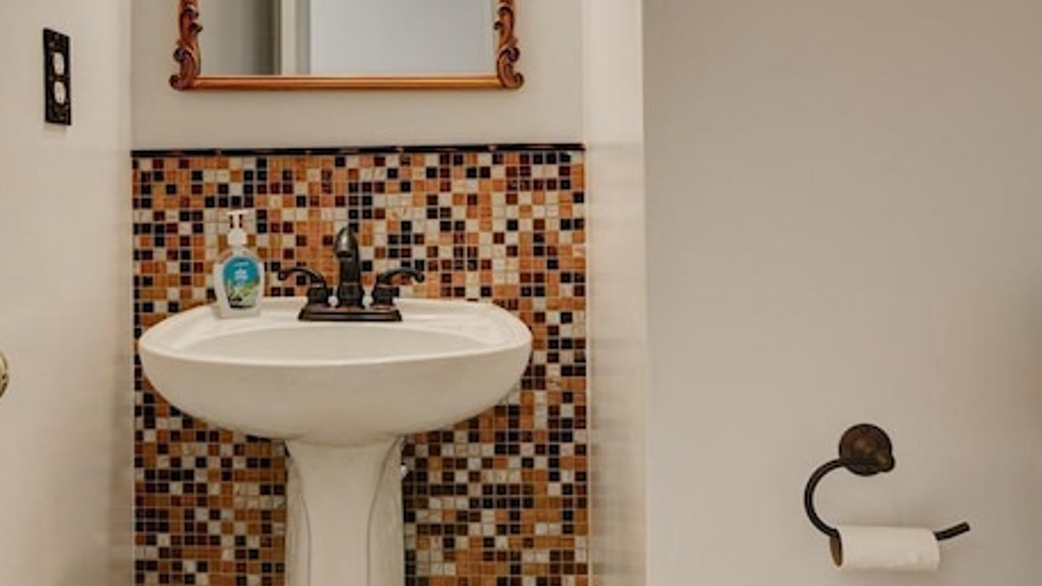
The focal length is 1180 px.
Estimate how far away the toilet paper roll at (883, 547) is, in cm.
136.7
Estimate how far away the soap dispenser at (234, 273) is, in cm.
201.2
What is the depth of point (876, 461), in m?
1.413
